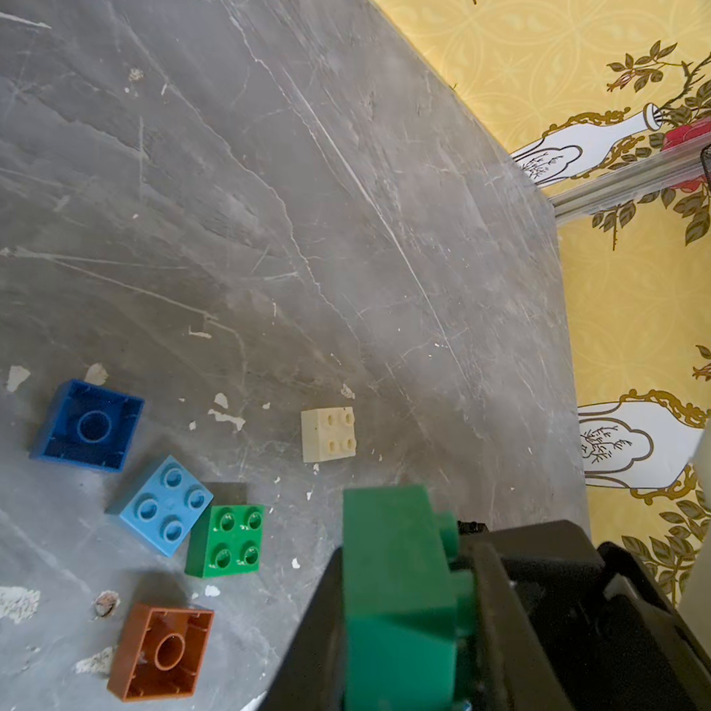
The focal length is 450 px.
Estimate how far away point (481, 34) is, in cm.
57.1
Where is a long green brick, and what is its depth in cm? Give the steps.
Position in the image: (396, 625)
Edge pixels: (344, 609), (473, 607)
Span in the image = √((473 - 344)² + (609 - 607)²) = 129 px
Physical span ≈ 2.2 cm
Distance from the camera = focal length × physical span / span in the image = 450 × 2.2 / 129 = 7.7 cm
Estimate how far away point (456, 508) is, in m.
0.42
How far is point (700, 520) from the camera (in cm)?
64.1
